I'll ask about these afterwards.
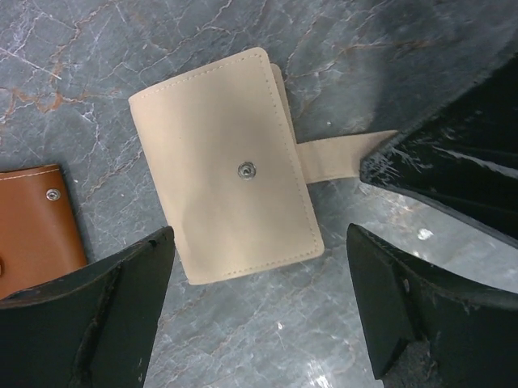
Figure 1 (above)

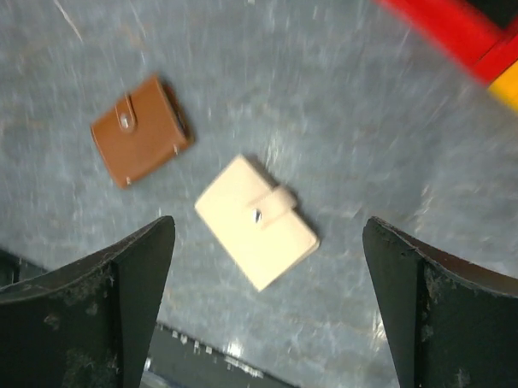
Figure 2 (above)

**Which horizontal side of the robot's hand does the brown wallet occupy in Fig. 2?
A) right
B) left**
B) left

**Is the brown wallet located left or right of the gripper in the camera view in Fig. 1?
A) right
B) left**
B) left

